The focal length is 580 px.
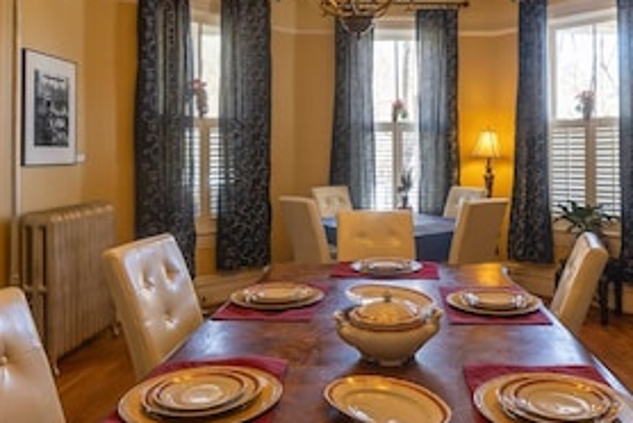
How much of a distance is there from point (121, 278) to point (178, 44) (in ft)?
10.4

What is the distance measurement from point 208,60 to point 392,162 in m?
1.84

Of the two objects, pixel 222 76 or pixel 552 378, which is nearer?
pixel 552 378

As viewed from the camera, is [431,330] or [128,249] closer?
[431,330]

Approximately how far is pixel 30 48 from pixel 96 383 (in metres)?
2.02

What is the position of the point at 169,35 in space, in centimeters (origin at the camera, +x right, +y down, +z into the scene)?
(-109, -137, 451)

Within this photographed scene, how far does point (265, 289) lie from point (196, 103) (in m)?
3.03

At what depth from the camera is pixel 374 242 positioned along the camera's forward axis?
300 centimetres

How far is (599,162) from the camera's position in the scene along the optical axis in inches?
178

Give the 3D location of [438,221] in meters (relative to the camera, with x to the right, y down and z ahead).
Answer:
(1.00, 0.07, 4.55)

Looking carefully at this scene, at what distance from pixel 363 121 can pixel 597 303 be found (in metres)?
2.45

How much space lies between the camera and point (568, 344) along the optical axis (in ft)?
5.00

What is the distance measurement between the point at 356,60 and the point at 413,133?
842mm

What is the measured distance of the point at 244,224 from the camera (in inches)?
195

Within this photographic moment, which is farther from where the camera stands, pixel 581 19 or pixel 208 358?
pixel 581 19

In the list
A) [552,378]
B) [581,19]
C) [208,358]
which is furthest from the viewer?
[581,19]

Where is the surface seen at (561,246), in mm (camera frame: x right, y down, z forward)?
(2105, 291, 4727)

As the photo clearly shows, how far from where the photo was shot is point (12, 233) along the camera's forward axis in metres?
3.53

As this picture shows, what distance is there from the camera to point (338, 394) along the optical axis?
122 cm

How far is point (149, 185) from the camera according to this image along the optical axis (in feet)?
14.7

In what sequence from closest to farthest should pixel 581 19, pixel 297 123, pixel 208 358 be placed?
pixel 208 358 → pixel 581 19 → pixel 297 123

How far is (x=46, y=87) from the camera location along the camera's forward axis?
386cm

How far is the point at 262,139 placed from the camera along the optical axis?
497 centimetres
